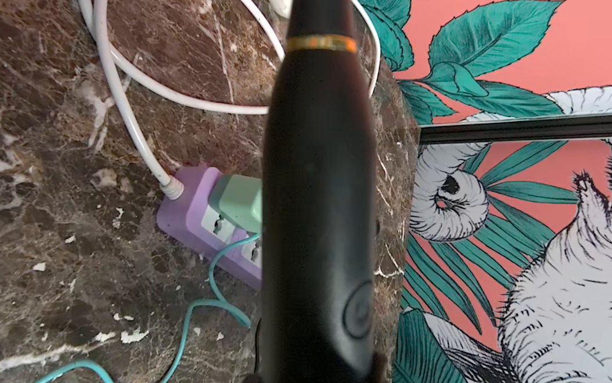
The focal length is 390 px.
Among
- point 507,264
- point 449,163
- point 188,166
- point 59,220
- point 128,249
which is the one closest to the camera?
point 59,220

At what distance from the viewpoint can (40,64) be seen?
0.22 meters

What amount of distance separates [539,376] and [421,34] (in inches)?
22.77

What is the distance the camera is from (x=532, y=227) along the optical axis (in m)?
0.75

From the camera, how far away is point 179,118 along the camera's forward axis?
302 mm

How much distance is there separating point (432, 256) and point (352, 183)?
809 millimetres

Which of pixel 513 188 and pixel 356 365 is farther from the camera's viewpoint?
pixel 513 188

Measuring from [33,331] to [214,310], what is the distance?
0.453 ft

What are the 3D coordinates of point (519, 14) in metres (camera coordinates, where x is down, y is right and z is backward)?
(-0.254, 0.327, -0.578)

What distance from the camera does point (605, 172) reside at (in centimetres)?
72.4

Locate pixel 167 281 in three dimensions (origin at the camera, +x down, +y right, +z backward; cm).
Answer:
(6.2, -10.2, -29.7)

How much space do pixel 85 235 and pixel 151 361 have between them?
0.328ft

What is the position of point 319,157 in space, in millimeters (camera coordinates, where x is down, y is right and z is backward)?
(-6, 2, -69)

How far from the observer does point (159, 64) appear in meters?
0.28

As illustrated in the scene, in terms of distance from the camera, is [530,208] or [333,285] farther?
[530,208]

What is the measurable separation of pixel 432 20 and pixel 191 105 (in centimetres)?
47.9

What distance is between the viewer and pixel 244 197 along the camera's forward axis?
0.878 feet

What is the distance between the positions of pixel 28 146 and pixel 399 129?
0.61 metres

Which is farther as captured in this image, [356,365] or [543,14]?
[543,14]

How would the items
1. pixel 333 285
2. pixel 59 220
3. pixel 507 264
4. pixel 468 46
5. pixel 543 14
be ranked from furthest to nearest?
pixel 507 264, pixel 468 46, pixel 543 14, pixel 59 220, pixel 333 285

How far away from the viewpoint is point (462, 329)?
2.458 feet

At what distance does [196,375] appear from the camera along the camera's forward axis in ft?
1.06

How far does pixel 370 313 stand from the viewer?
0.256 feet
